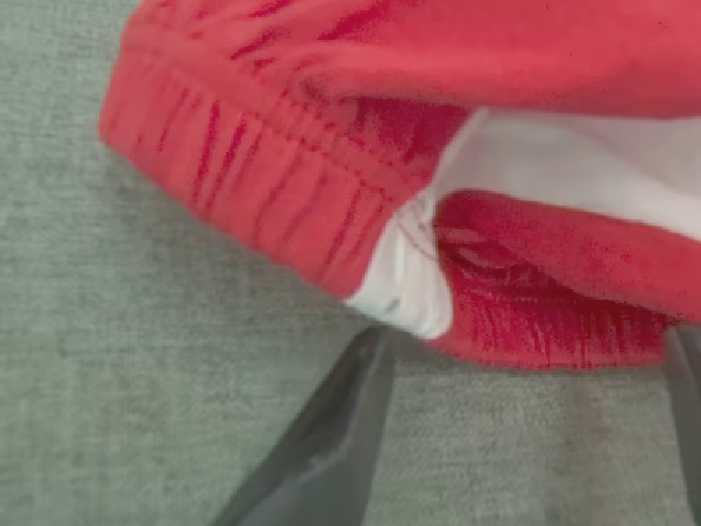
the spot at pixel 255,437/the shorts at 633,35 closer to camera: shorts at 633,35
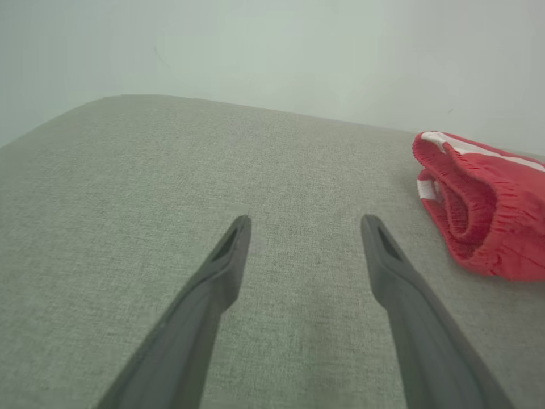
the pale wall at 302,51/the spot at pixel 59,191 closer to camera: spot at pixel 59,191
